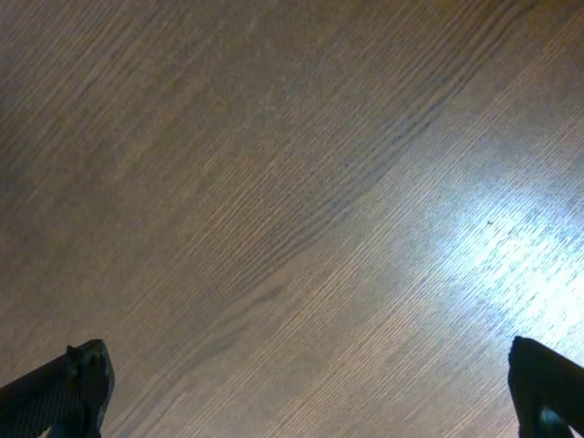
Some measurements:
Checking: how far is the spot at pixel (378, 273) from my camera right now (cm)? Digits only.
28.6
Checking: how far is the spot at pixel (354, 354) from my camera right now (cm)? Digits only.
29.5
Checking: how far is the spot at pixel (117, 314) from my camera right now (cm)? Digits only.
28.0
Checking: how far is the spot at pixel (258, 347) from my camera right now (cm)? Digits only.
28.9
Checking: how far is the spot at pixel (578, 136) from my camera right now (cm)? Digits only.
28.0
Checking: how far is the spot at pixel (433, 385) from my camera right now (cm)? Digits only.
30.2
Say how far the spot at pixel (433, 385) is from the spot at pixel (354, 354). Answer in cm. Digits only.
6.9
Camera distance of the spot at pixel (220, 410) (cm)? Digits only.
29.5
